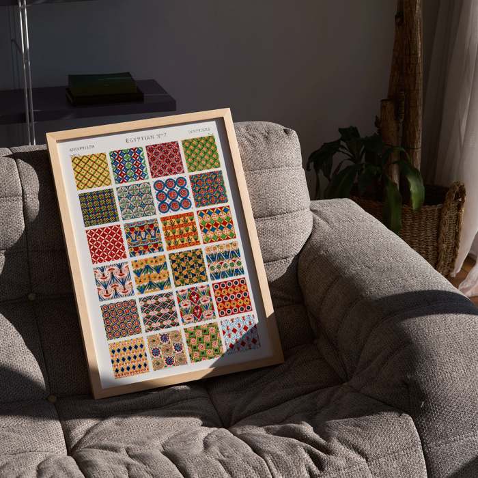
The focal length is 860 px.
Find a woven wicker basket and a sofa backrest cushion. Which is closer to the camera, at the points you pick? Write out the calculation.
Woven wicker basket: pixel (429, 224), depth ~ 303.4 cm
Sofa backrest cushion: pixel (278, 218), depth ~ 222.9 cm
Depths: 222.9 < 303.4
Closer: sofa backrest cushion
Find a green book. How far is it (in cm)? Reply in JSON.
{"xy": [101, 84], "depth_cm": 292.6}
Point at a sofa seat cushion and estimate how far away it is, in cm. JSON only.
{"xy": [270, 385], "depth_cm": 205.6}
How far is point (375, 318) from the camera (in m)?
1.962
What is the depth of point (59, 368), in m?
2.072
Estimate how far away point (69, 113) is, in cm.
287.9
